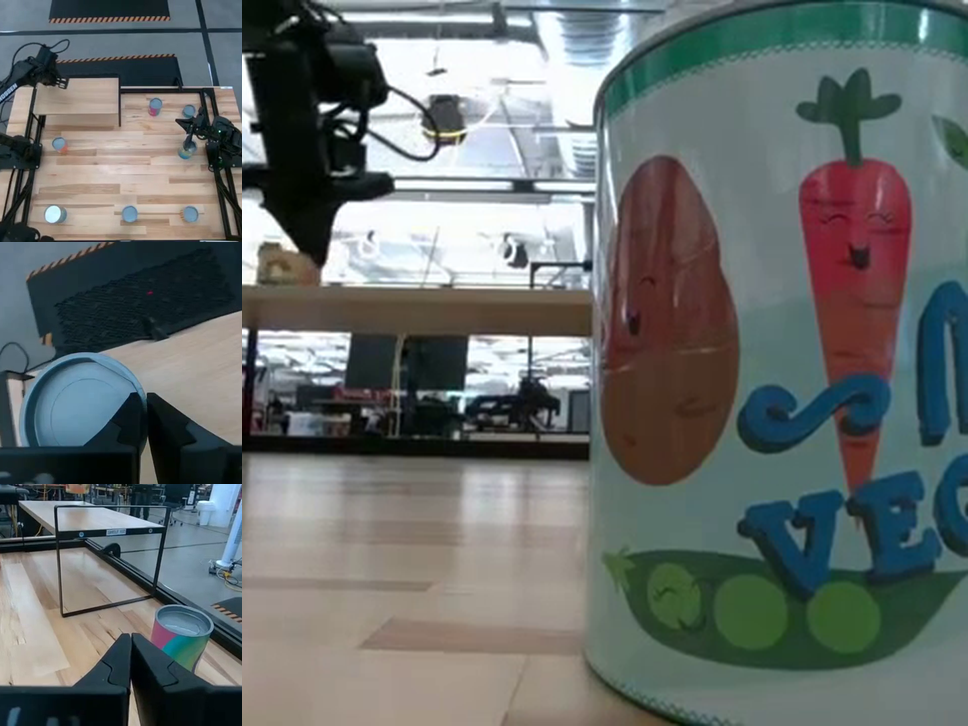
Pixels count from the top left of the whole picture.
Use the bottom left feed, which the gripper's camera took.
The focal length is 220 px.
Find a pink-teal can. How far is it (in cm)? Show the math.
Pixel: (181, 635)
Edge pixels: (154, 622), (205, 646)
Span in the image = sqrt((205 - 154)**2 + (646 - 622)**2) = 56 px
Physical span ~ 6.1 cm
Distance = focal length * physical span / span in the image = 220 * 6.1 / 56 = 24.0 cm
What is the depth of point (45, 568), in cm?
56.9
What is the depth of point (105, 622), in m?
0.379
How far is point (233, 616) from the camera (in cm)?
194.0
